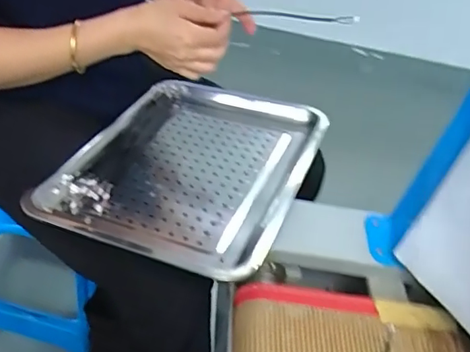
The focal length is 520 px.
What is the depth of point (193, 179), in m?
0.683
